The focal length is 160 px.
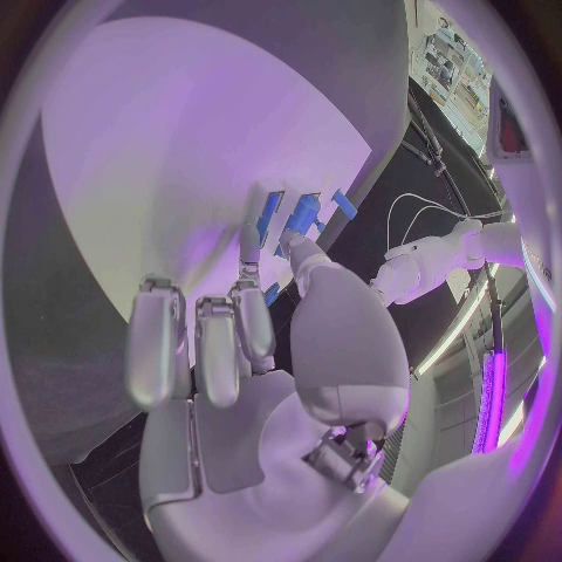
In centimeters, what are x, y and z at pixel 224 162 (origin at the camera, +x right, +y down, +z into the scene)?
(-2.7, -5.1, 7.3)

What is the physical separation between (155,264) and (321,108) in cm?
14.4

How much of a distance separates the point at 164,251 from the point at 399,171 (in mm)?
805

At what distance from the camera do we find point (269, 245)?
6.11 inches

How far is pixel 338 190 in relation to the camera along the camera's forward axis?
0.702ft

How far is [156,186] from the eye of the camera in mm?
54

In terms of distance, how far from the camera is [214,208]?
0.091 metres

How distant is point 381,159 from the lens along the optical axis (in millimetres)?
351

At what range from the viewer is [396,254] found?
0.312 m

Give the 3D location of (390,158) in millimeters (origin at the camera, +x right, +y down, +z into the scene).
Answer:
(464, -394, 465)

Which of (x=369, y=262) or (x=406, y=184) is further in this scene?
(x=369, y=262)

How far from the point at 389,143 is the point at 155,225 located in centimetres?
51.8

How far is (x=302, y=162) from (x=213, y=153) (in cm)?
8.5

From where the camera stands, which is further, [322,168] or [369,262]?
[369,262]

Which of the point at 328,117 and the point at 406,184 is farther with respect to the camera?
the point at 406,184

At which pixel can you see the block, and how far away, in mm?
[268,213], 111 mm

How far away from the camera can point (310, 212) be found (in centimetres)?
13.2

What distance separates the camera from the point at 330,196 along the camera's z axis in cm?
22.8
